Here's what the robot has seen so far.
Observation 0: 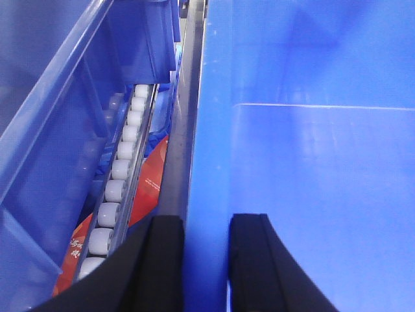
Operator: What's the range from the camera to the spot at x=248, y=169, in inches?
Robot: The depth is 12.4 inches.
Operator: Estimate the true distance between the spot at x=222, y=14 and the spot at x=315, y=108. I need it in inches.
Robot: I get 7.0 inches.
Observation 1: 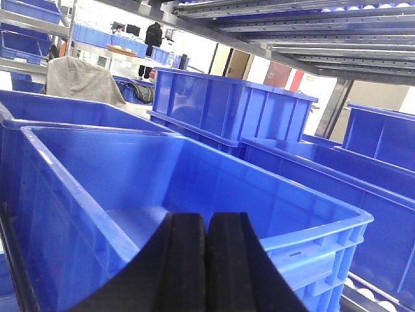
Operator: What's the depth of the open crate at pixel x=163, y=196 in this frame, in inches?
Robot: 27.5 inches.
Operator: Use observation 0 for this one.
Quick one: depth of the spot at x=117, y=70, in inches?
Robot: Depth: 19.2 inches.
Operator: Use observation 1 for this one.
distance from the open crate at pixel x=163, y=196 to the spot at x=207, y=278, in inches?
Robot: 24.6 inches
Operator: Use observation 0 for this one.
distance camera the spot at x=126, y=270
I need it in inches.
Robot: 3.1 inches or so.
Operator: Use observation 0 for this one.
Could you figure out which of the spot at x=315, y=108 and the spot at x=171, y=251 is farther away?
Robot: The spot at x=315, y=108 is farther.
